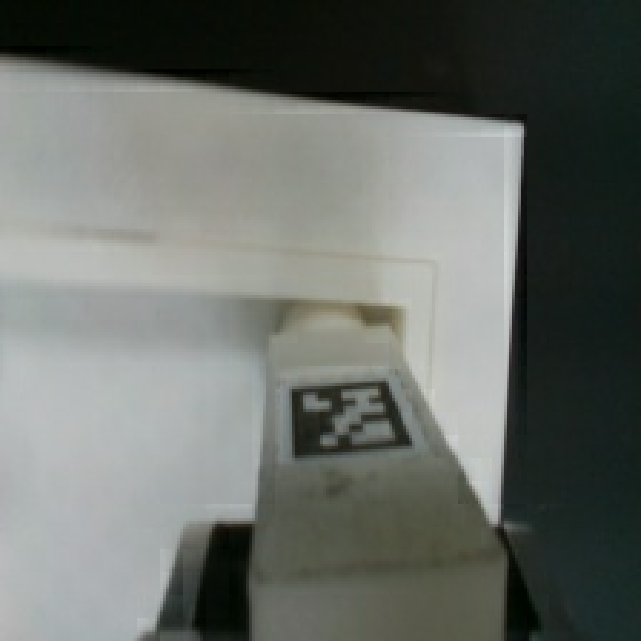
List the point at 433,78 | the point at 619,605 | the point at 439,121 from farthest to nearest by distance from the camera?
the point at 619,605 > the point at 433,78 > the point at 439,121

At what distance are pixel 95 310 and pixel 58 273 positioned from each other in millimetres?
27

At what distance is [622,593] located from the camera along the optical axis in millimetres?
162

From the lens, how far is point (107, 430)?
0.141m

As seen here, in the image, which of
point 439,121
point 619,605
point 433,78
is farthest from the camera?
point 619,605

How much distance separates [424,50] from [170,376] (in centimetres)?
9.5

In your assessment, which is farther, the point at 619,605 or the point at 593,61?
the point at 619,605

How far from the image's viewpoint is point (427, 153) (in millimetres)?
110

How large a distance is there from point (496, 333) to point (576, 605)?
0.084 metres

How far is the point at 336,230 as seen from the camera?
111 mm

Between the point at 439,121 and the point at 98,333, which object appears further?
the point at 98,333

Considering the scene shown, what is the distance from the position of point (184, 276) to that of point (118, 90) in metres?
0.028

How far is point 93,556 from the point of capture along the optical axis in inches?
5.75

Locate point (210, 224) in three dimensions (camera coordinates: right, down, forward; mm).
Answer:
(-28, -12, 110)

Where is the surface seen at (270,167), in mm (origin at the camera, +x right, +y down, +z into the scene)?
(-13, -20, 109)

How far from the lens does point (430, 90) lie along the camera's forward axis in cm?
13.6

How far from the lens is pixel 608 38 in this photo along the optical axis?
0.138m

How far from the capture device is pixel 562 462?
0.504ft

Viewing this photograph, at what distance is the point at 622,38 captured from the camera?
13.8cm

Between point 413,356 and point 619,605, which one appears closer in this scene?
point 413,356

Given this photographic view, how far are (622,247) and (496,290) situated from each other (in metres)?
0.061

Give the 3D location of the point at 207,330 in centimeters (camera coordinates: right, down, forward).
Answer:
(-3.6, 0.3, 14.0)

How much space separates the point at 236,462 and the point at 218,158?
0.060m
